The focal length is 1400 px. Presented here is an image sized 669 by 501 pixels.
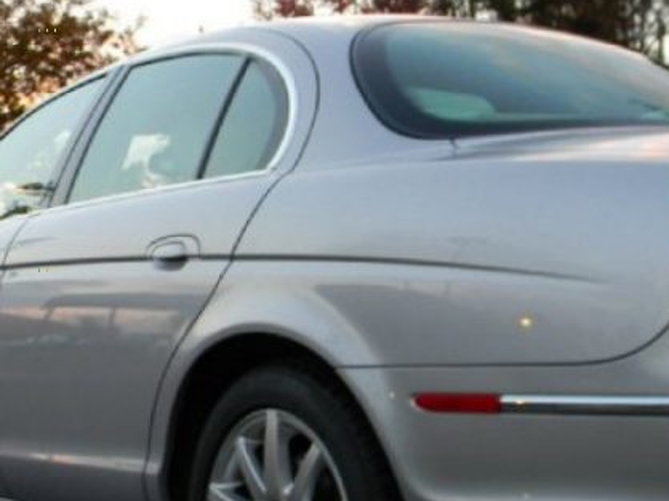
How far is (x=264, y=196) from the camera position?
3.14 m

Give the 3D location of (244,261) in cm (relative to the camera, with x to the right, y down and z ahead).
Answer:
(-19, 2, 308)

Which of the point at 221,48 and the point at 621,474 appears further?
the point at 221,48

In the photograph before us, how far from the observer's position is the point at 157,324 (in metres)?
3.27

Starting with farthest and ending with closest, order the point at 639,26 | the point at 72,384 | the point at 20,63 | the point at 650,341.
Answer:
1. the point at 639,26
2. the point at 20,63
3. the point at 72,384
4. the point at 650,341

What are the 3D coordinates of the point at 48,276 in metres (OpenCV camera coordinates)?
(-0.74, 0.07, 3.75)

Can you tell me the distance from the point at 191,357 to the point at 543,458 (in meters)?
1.01

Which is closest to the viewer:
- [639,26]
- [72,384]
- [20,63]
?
[72,384]

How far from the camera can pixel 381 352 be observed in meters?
2.67

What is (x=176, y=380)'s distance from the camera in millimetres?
3203

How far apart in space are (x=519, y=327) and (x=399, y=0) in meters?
31.4

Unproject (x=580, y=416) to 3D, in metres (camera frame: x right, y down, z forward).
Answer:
(0.42, 0.28, 2.36)

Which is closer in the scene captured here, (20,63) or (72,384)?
(72,384)

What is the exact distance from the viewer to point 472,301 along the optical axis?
254 cm

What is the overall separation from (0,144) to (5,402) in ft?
3.54

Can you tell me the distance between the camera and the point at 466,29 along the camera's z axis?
3.62 metres

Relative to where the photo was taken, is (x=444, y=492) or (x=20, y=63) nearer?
(x=444, y=492)

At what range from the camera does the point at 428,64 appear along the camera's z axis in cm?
329

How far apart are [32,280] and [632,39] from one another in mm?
40071

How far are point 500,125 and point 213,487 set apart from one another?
101 cm

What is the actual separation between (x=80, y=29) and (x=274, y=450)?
24457mm

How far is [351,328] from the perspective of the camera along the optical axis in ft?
8.98

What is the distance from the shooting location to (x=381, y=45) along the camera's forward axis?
3345 millimetres
